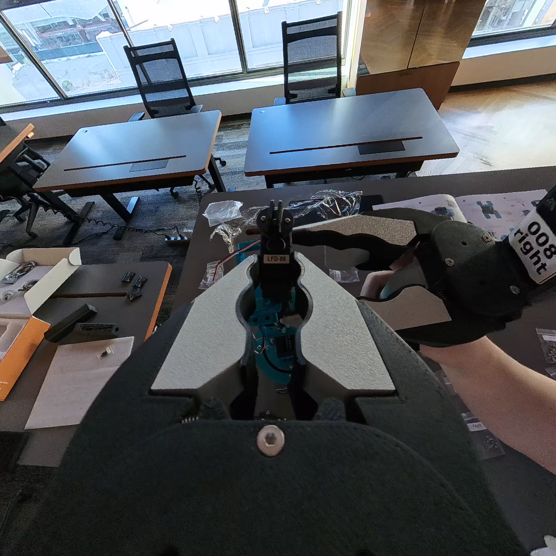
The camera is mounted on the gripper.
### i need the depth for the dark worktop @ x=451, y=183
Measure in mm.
Around 628 mm.

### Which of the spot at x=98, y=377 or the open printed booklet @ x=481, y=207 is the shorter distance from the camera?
The open printed booklet @ x=481, y=207.

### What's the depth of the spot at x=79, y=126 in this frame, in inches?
Around 125 in.

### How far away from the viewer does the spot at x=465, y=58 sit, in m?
Around 2.46 m.

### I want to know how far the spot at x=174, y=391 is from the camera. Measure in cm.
Around 6 cm.

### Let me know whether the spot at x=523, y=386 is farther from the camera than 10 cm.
Yes.

